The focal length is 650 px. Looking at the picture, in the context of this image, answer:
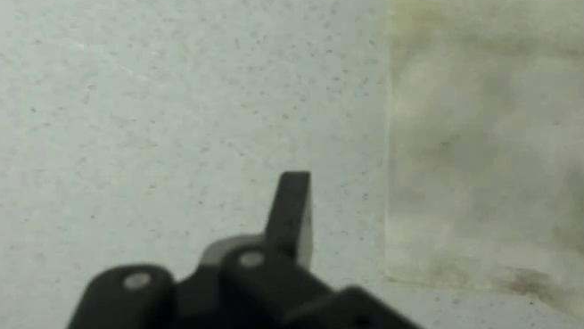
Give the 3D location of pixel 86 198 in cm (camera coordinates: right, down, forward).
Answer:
(-11.4, 1.8, 38.2)

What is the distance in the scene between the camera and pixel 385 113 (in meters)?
0.300

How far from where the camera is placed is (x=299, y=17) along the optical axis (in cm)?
28.6

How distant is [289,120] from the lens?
0.317 m

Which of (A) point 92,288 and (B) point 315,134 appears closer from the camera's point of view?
(A) point 92,288

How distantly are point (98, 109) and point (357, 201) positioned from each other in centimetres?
14.0

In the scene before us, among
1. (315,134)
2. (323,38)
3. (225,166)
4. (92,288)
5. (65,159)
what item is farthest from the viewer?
(65,159)

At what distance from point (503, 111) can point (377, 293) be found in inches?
5.21

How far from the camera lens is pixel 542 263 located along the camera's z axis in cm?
32.0

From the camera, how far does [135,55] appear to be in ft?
1.052

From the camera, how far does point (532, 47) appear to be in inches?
10.29

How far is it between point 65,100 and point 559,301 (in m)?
0.274

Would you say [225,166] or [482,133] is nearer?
[482,133]

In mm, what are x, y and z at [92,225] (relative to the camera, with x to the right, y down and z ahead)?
(-113, 34, 393)

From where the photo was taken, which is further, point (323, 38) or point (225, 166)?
point (225, 166)

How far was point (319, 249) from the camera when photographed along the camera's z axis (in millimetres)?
356

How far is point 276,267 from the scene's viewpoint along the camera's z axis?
116 mm

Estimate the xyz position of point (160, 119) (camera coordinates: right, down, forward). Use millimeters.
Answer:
(-66, -23, 338)

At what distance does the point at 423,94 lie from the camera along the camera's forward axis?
0.288 meters

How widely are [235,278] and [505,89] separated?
0.198 m

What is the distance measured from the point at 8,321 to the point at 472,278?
310 millimetres

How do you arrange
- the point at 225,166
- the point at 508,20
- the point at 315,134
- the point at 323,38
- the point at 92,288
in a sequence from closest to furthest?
the point at 92,288, the point at 508,20, the point at 323,38, the point at 315,134, the point at 225,166

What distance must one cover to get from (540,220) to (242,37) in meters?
0.166
